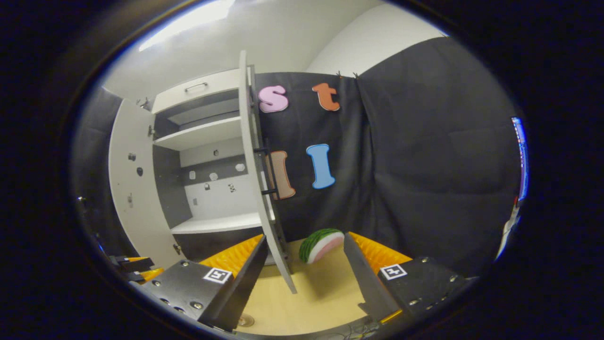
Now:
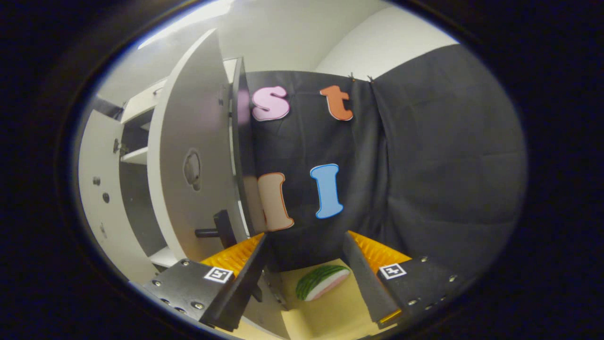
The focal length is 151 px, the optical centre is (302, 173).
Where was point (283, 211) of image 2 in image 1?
[286, 182]
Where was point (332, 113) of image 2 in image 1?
[322, 105]
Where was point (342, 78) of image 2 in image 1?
[330, 76]
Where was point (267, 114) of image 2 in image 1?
[271, 107]
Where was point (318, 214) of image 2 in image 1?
[314, 185]
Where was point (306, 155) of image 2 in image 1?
[303, 137]
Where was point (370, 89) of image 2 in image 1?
[355, 84]
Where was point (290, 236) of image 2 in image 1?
[293, 204]
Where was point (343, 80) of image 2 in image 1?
[331, 77]
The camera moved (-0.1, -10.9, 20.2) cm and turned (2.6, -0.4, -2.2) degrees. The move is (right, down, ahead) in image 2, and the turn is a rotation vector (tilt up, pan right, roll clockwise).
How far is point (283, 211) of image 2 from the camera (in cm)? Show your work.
Match in image 1: (286, 182)
Lens distortion: too large to triangulate
Depth ≈ 71.6 cm
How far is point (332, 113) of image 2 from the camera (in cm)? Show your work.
Match in image 1: (322, 105)
Lens distortion: too large to triangulate
Depth ≈ 79.8 cm
